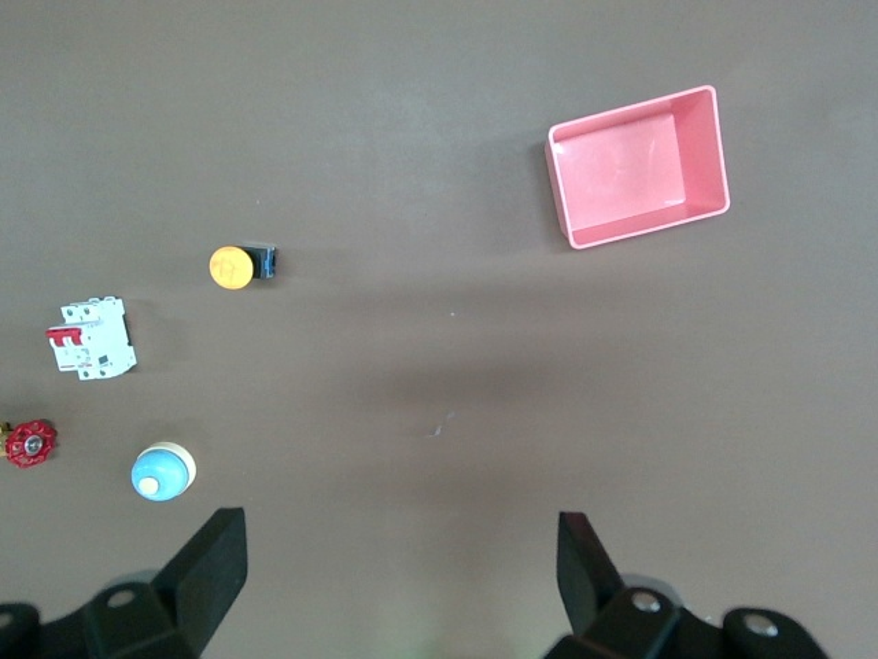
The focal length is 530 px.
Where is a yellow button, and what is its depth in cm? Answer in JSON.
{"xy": [229, 261], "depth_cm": 47.5}
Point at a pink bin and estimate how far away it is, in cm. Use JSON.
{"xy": [635, 170], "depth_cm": 52.7}
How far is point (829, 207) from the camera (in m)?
0.534
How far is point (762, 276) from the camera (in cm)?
55.1
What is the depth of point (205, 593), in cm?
12.3
